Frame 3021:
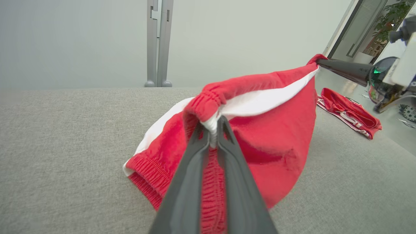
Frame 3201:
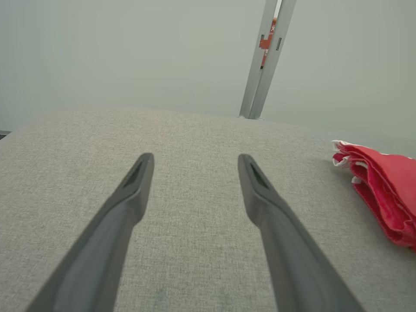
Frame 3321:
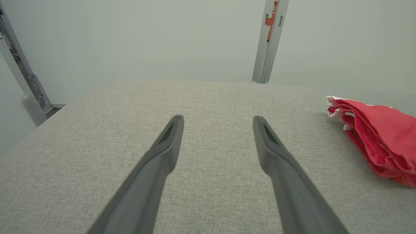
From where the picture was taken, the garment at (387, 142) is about 197 mm away.
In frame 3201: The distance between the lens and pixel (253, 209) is 86 mm.
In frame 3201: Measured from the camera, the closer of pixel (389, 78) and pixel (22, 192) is pixel (22, 192).
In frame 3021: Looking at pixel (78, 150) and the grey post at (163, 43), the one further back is the grey post at (163, 43).
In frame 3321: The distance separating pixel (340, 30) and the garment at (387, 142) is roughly 612 mm.
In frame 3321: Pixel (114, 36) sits 667 mm from the camera.
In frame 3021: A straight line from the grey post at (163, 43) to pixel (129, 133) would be 465 mm long.
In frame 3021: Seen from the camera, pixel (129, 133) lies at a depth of 218 mm.
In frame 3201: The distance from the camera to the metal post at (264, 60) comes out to 662 mm.
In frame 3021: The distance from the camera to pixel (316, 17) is 786 mm.
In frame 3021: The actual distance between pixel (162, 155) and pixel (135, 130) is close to 84 mm.
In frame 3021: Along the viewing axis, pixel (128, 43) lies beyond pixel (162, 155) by 364 mm.
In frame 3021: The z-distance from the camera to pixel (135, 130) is 226 mm.
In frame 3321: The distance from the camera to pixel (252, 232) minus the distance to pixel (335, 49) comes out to -485 mm.
